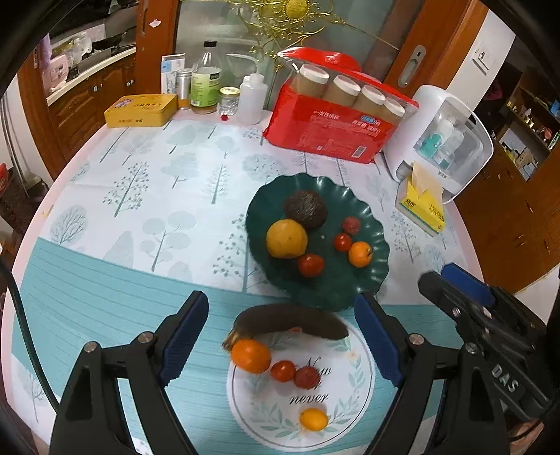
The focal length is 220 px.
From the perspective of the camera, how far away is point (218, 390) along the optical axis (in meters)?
0.197

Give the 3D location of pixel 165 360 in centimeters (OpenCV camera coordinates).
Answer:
(-4.2, 4.6, 6.2)

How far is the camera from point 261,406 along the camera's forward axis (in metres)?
0.197

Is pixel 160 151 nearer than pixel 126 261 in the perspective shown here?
No

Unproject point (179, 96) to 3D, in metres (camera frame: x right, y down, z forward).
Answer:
(-0.257, -0.365, 0.426)

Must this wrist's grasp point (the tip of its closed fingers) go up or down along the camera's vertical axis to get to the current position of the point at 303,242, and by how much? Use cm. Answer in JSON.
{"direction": "up", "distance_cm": 2.8}

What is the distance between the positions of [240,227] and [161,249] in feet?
0.397

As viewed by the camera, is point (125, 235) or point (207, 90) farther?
point (207, 90)

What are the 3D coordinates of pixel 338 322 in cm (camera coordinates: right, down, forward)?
(7.5, 10.7, 24.9)

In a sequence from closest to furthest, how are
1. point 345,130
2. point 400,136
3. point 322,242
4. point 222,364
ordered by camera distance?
point 222,364 < point 322,242 < point 345,130 < point 400,136

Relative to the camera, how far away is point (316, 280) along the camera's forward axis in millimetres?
298

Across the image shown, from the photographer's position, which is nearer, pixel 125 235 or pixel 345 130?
pixel 125 235

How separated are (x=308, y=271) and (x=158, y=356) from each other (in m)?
0.235

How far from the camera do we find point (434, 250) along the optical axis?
0.414 metres

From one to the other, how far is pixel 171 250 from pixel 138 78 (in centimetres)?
60.8

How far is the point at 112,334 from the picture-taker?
7.47 inches

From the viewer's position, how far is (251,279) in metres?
0.281

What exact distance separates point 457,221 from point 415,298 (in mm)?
423

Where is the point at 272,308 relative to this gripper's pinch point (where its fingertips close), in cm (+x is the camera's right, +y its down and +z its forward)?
(-0.7, 4.7, 10.9)

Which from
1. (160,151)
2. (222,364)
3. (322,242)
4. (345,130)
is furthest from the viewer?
(345,130)

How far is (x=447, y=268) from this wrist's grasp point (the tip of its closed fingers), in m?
0.148

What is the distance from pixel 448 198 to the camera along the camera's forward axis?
492 millimetres

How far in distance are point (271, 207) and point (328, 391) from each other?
28.3cm

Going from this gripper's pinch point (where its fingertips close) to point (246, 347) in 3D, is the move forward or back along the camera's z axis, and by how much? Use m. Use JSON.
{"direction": "forward", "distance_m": 0.068}

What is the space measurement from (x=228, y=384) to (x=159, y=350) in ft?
0.621

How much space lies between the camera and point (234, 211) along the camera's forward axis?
0.331 metres

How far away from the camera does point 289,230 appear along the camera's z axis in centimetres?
27.3
